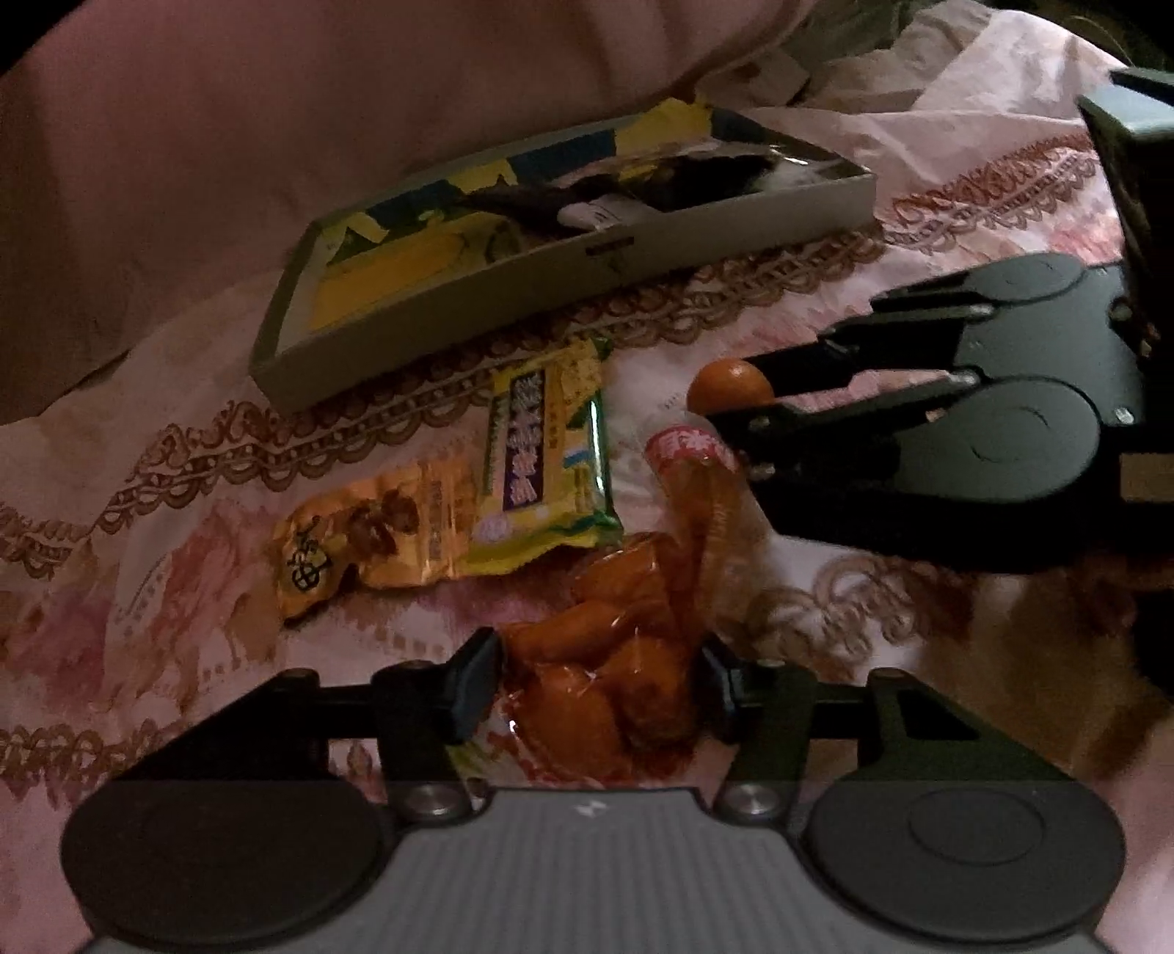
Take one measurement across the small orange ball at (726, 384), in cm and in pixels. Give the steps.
Actual span ≈ 2.9 cm
Edge pixels: (688, 391), (766, 378)
Span in pixels = sqrt((766 - 688)^2 + (391 - 378)^2) = 79 px
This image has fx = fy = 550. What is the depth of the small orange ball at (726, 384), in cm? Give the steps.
Distance = focal length * actual span / span in pixels = 550 * 2.9 / 79 = 20.2 cm
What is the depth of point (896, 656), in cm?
14.1
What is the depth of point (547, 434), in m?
0.202
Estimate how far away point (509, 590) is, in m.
0.186
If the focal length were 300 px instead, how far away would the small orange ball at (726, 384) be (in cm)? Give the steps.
Distance = focal length * actual span / span in pixels = 300 * 2.9 / 79 = 11.0 cm
